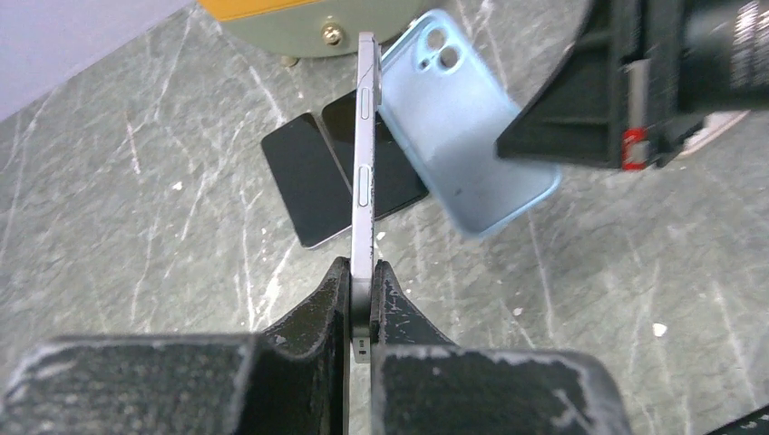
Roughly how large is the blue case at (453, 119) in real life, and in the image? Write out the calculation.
True size ≈ 15.2 cm
Edges: (398, 40), (519, 214)
Size in pixels = √((519 − 398)² + (214 − 40)²) = 212 px
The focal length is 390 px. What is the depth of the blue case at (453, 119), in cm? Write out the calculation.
Depth = focal length × true size ÷ size in pixels = 390 × 15.2 ÷ 212 = 28.0 cm
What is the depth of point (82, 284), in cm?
45.4
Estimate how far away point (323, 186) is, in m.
0.41
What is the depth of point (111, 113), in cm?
52.6
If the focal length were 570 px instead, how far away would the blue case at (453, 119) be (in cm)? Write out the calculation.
Depth = focal length × true size ÷ size in pixels = 570 × 15.2 ÷ 212 = 40.9 cm
